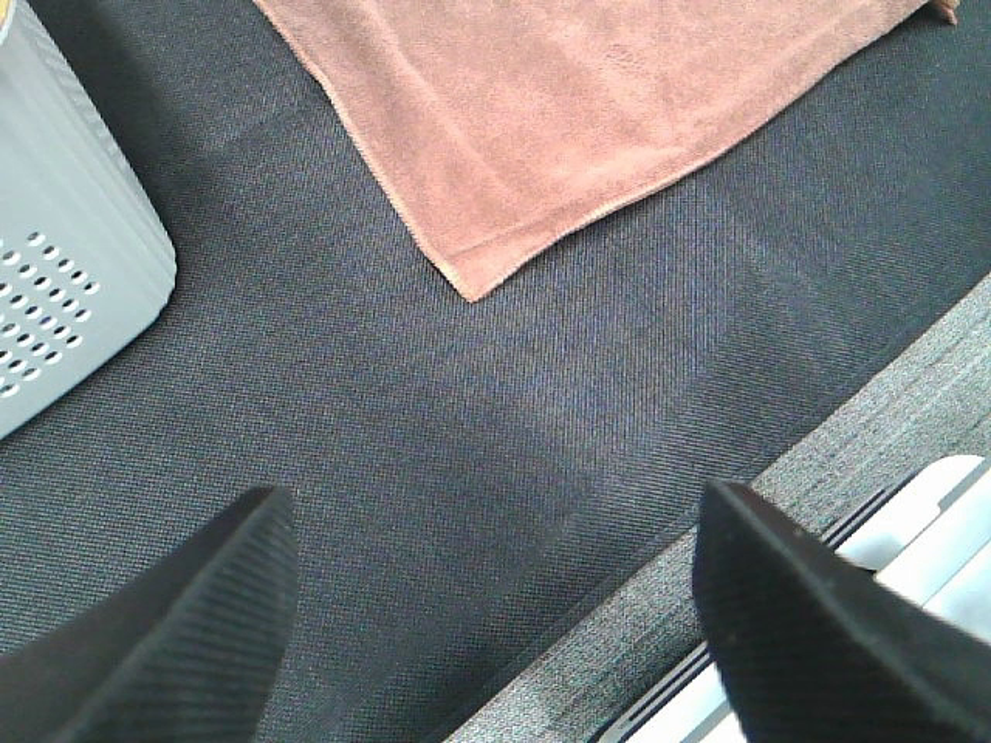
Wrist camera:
From the wrist camera view, how far is the reddish-brown microfibre towel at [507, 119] from the fingertips?

about 323 mm

What's the sideways correction so the jaws line up with the grey perforated basket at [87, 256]?

left: 155 mm

The grey perforated basket: still ahead of the fingertips after they advance 330 mm in the direction they face?

no

